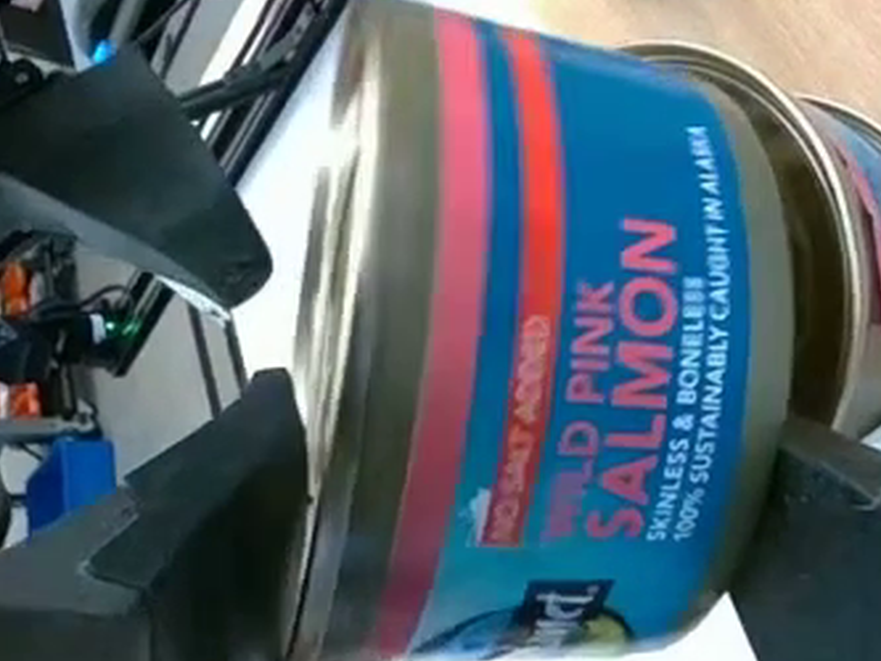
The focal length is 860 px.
I need to move sideways to line up with the tin @ (x=546, y=331), and the move is 1 millimetre right.
